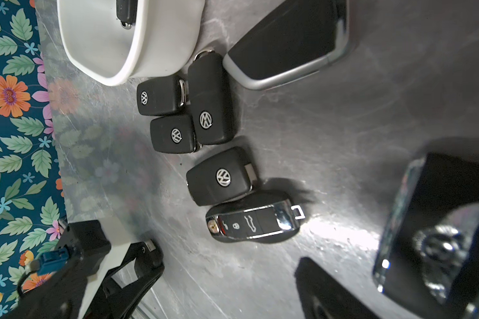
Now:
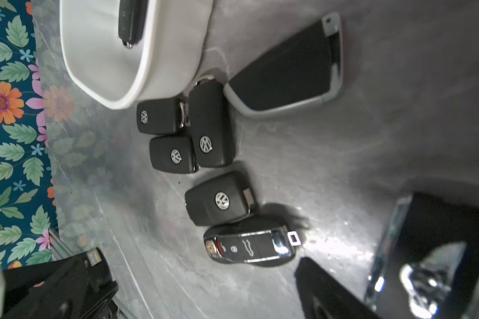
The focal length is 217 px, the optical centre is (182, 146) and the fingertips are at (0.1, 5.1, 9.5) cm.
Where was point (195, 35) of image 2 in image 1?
[192, 6]
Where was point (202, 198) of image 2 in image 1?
[203, 176]
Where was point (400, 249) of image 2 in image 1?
[412, 214]
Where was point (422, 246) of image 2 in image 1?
[437, 210]
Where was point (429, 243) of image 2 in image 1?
[445, 205]
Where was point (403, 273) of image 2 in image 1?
[415, 239]
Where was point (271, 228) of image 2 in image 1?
[274, 203]
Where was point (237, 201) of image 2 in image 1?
[239, 177]
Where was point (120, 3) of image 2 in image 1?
out of view
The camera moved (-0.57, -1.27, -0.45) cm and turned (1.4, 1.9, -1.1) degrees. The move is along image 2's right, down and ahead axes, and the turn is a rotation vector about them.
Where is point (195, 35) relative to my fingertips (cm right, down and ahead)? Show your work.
Same point in image 1: (192, 6)
Lens distortion: small
Without the rotation = (192, 6) rotated by (-1.4, -1.9, 1.1) degrees = (187, 14)
Shift in y = 14 − 35 = -21 px
Pixels from centre = 14 − 146 = -132 px
Depth = (focal length × move down − pixels from centre × move ahead) ÷ shift = (217 × (-1.27) − (-132) × (-0.45)) ÷ (-21) = (-275.59 − 59.4) ÷ (-21) = -334.99 ÷ (-21) = 16.0 cm
Right of the camera ≈ 0.9 cm
Down from the camera ≈ -7.7 cm
Offset = (right, down, depth) − fingertips = (0.9, -7.7, 16.0) − (0.1, 5.1, 9.5) = (0.8, -12.8, 6.5) cm
Between the fingers? no
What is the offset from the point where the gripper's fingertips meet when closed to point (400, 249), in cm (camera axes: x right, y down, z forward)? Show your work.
Same point in image 1: (412, 214)
Lens distortion: small
Without the rotation = (412, 214) rotated by (-1.4, -1.9, 1.1) degrees = (398, 222)
Shift in y = 222 − 249 = -27 px
Pixels from centre = 222 − 146 = 76 px
Depth = (focal length × move down − pixels from centre × move ahead) ÷ shift = (217 × (-1.27) − 76 × (-0.45)) ÷ (-27) = (-275.59 − (-34.2)) ÷ (-27) = -241.39 ÷ (-27) = 8.9 cm
Right of the camera ≈ 8.9 cm
Down from the camera ≈ 4.0 cm
Offset = (right, down, depth) − fingertips = (8.9, 4.0, 8.9) − (0.1, 5.1, 9.5) = (8.8, -1.1, -0.6) cm
Between the fingers? no
